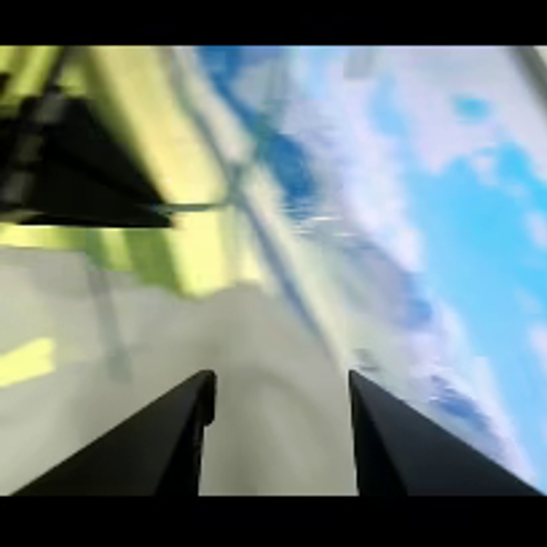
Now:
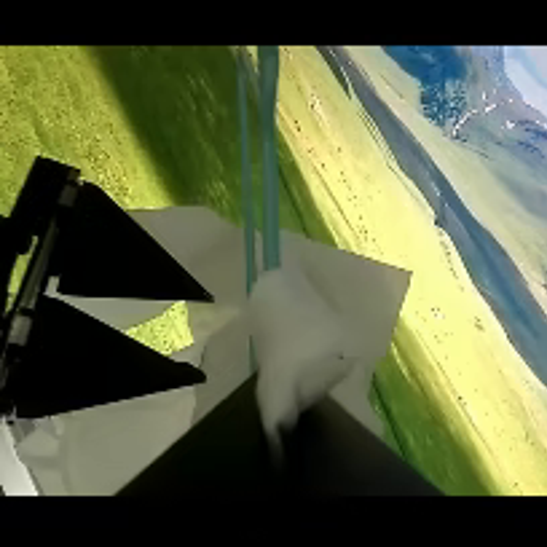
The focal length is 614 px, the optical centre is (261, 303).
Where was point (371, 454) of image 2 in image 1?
on the gripper
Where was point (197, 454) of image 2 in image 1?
on the gripper
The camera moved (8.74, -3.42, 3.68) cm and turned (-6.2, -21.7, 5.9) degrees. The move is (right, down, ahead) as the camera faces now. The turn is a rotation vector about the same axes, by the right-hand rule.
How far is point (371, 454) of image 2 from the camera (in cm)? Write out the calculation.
Match in image 1: it moves with the camera, so can't triangulate
Depth: about 14.2 cm
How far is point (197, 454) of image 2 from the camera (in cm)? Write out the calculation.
Match in image 1: it moves with the camera, so can't triangulate
Depth: about 14.1 cm
